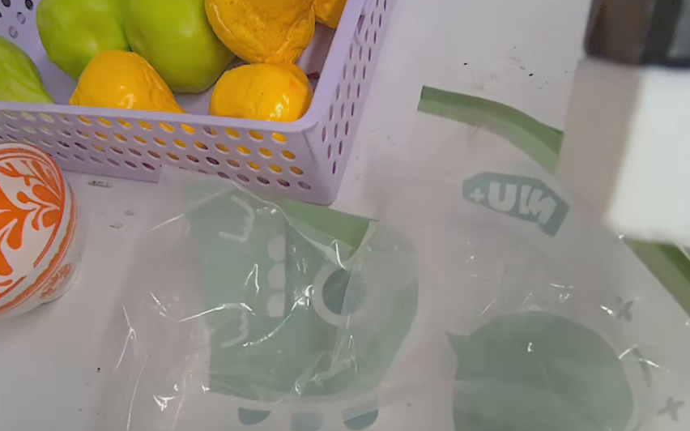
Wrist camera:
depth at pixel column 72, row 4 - 40 centimeters.
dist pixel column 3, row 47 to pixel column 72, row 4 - 6 centimeters.
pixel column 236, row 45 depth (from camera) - 38 centimeters.
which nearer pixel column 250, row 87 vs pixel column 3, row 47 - Pixel column 250, row 87.
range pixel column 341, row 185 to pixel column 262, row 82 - 8 centimeters.
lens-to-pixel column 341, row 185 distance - 37 centimeters.
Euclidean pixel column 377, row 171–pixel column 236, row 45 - 12 centimeters.
